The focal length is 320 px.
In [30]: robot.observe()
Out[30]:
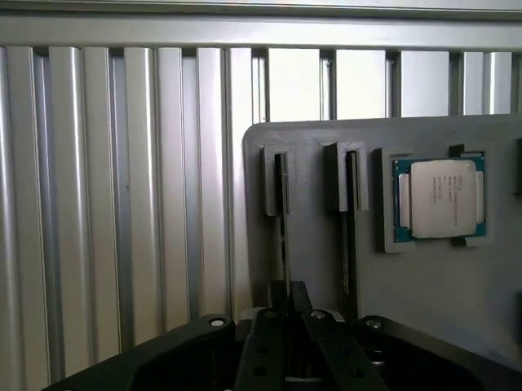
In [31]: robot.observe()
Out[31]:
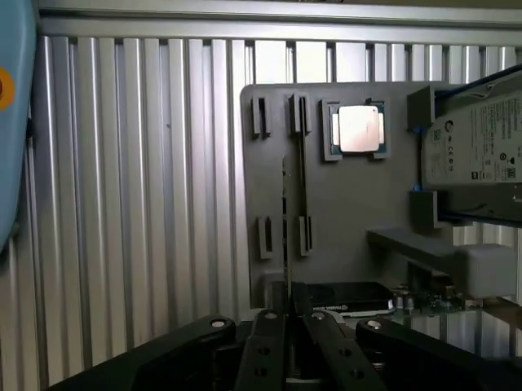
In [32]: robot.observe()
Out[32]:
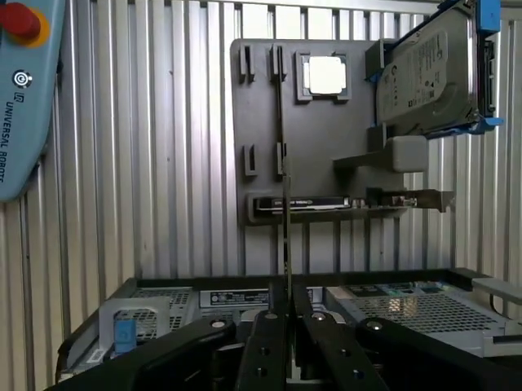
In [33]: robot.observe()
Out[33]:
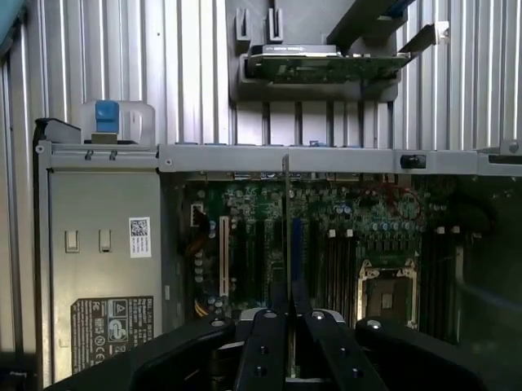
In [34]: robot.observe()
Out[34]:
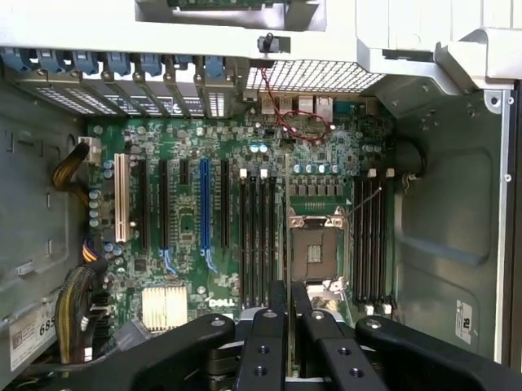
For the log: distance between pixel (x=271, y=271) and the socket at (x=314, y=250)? 53 mm.
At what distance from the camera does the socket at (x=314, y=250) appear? 353 mm.
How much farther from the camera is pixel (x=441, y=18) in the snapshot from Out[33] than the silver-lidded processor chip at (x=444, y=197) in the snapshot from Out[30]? 237 mm.
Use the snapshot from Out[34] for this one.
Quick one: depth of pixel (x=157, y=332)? 331 mm.
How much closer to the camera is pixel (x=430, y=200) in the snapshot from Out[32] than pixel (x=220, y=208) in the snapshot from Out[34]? 47 mm.
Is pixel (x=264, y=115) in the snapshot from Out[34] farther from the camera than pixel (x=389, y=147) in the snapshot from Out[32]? Yes.
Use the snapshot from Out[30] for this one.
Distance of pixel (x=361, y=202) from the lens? 157 mm.
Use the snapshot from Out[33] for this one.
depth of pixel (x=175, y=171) 204 mm.
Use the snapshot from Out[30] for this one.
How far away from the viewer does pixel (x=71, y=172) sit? 177 mm.
